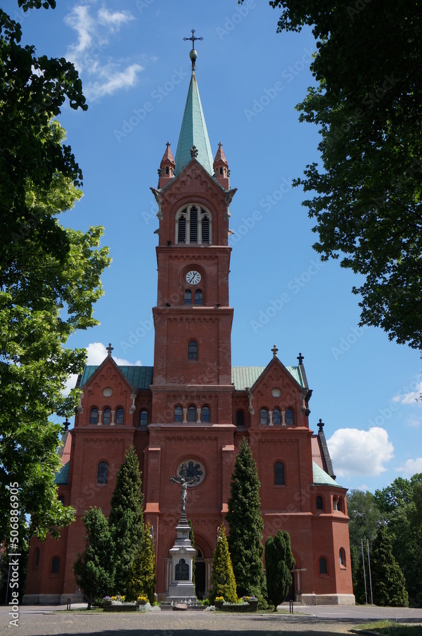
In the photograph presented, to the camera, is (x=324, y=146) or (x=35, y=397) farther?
(x=324, y=146)

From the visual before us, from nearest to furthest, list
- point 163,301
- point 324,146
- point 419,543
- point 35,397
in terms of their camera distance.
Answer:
point 35,397 < point 324,146 < point 163,301 < point 419,543

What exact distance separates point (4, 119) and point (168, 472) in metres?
34.5

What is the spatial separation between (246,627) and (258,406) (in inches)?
1045

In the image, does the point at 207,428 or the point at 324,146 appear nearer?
the point at 324,146

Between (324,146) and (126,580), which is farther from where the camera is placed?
(126,580)

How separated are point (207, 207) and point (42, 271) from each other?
113 feet

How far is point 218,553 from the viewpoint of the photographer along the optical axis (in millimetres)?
33094

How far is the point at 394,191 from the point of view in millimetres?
16672

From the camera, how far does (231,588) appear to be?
31984 mm

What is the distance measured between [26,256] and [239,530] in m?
27.0

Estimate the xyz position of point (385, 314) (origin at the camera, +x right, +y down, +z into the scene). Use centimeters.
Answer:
(537, -11, 1867)

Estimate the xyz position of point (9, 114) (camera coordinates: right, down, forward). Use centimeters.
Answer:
(-362, -364, 1088)

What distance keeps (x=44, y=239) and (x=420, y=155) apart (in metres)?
8.74

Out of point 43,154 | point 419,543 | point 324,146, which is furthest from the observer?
point 419,543

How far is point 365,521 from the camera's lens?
77.2 m

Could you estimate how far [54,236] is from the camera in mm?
11477

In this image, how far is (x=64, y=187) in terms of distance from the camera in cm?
1755

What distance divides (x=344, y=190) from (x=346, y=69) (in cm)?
576

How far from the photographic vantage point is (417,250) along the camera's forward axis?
1809cm

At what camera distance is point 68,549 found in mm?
41125

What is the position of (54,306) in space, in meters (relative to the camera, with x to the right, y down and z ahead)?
(-4.42, -0.33, 17.11)

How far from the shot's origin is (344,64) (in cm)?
1177
